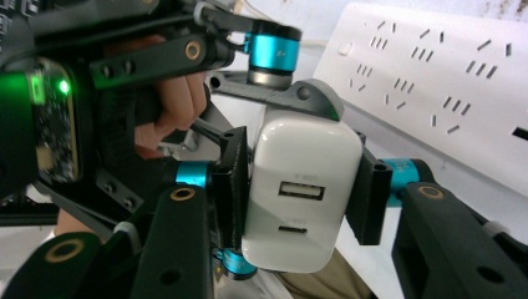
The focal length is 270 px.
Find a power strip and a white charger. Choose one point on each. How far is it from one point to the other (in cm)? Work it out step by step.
Power strip: pixel (426, 67), depth ≈ 19.7 cm
White charger: pixel (309, 148), depth ≈ 8.5 cm
Gap in the image plane ≈ 12.1 cm
Depth gap = 19.7 − 8.5 = 11.2 cm
Distance = √(gap in the image plane² + depth gap²) = √(12.1² + 11.2²) = 16.5 cm
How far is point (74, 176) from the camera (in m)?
0.094
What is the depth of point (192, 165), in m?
0.107
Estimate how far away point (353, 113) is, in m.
0.277
